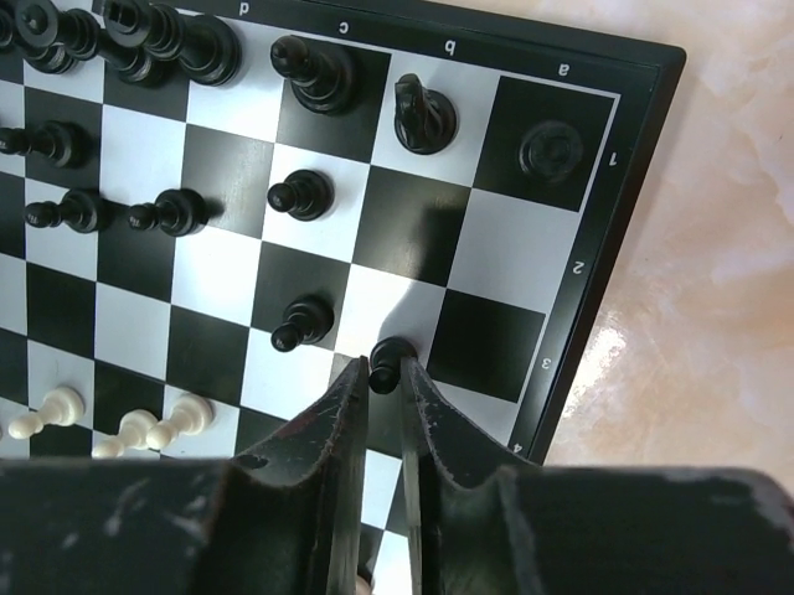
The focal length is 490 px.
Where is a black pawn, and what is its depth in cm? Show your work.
Location: (307, 322)
Edge pixels: (285, 311), (317, 342)
Apparent size = sqrt((317 - 285)^2 + (342 - 311)^2) = 45 px
Actual size: about 1.5 cm
Depth = focal length * actual size / apparent size = 490 * 1.5 / 45 = 16.3 cm
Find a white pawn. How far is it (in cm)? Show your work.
Location: (191, 415)
Edge pixels: (155, 449), (205, 399)
Apparent size = sqrt((205 - 155)^2 + (449 - 399)^2) = 71 px
Actual size: about 2.4 cm
Depth = focal length * actual size / apparent size = 490 * 2.4 / 71 = 16.6 cm
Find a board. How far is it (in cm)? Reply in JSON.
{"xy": [464, 257], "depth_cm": 15.0}
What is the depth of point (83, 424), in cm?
19.9
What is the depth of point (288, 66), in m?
0.114
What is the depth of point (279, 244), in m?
0.161
